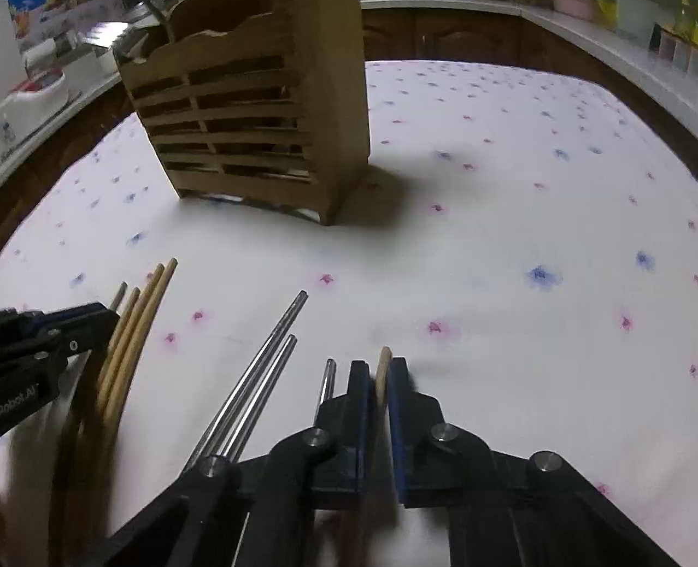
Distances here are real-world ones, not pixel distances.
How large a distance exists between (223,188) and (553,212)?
8.12 inches

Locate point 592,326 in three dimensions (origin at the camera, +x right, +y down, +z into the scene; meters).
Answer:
(0.108, 0.019, 0.120)

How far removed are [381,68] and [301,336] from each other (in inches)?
15.01

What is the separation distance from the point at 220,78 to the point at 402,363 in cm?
15.5

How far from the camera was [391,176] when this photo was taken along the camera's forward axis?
0.205m

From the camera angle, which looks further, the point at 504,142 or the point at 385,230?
the point at 504,142

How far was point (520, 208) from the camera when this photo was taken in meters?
0.172

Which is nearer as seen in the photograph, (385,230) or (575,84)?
(385,230)

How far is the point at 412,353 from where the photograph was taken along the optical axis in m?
0.130

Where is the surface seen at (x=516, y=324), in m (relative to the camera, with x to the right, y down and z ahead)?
(0.070, 0.017, 0.129)

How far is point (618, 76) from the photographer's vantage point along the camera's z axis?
32.0cm

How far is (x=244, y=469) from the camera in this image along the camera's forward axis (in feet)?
0.215

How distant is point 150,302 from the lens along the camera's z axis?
16.7 cm

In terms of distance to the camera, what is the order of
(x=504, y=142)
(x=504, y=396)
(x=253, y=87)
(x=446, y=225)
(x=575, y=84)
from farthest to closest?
(x=575, y=84) > (x=504, y=142) > (x=446, y=225) > (x=253, y=87) > (x=504, y=396)

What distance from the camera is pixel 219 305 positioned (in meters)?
0.160

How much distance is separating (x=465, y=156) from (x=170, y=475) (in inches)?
9.83

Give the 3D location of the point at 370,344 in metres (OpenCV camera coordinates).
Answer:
(0.009, 0.025, 0.135)

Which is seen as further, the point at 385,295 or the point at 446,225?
the point at 446,225

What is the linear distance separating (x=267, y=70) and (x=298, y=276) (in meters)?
0.099

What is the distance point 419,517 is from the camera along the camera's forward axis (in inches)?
3.58

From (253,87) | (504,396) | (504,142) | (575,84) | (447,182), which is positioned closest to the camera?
(504,396)

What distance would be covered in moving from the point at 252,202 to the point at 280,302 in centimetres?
8.8

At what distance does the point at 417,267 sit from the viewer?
0.156 m
